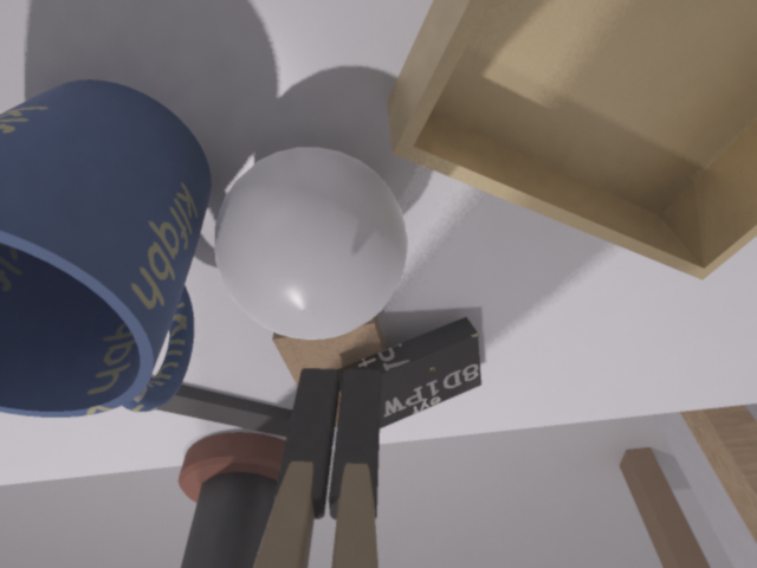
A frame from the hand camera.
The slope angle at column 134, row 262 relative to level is 89 deg.
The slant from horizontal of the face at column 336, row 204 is 63 deg.
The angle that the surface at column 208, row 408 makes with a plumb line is 88 deg.
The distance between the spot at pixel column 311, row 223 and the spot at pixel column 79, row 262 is 5.7 cm.
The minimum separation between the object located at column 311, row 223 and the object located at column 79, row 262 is 0.6 cm.
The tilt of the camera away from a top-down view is 43 deg.
